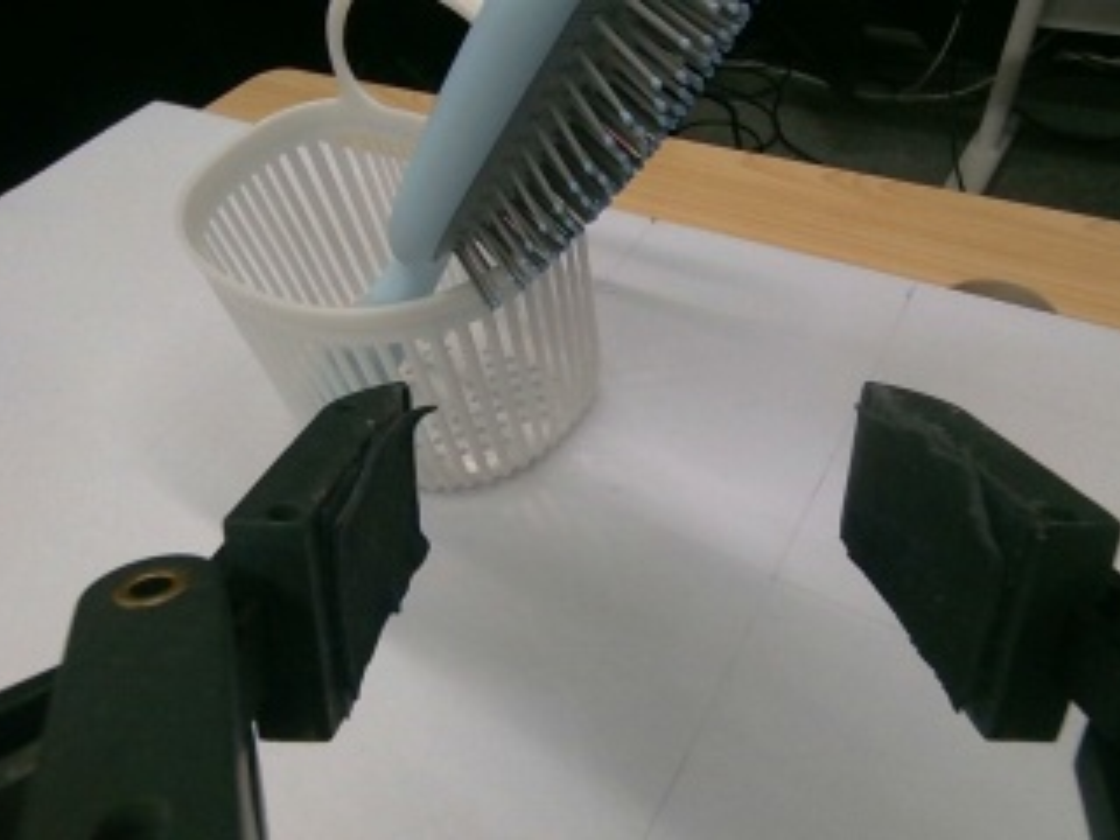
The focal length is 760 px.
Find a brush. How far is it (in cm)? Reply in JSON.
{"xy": [575, 78], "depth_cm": 14.3}
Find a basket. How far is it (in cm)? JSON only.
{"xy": [288, 201], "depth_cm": 29.0}
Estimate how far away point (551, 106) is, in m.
0.148
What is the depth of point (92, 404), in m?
0.330
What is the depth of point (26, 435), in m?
0.322
